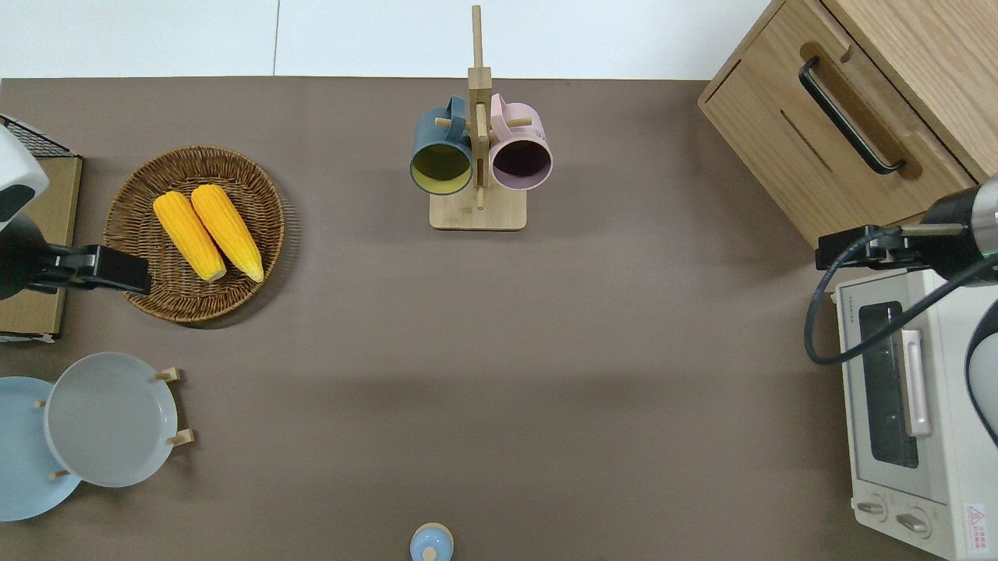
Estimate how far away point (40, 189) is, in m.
0.36
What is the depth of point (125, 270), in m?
0.46
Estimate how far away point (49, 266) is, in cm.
42.2
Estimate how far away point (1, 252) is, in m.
0.38
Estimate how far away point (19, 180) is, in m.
0.35
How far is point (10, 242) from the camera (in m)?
0.39
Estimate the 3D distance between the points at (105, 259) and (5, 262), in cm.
6.4
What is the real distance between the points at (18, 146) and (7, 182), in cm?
2.9
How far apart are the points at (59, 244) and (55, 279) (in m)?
0.03
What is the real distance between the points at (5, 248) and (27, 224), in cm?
3.3
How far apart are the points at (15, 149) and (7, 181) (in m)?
0.03
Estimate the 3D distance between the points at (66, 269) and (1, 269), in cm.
5.0
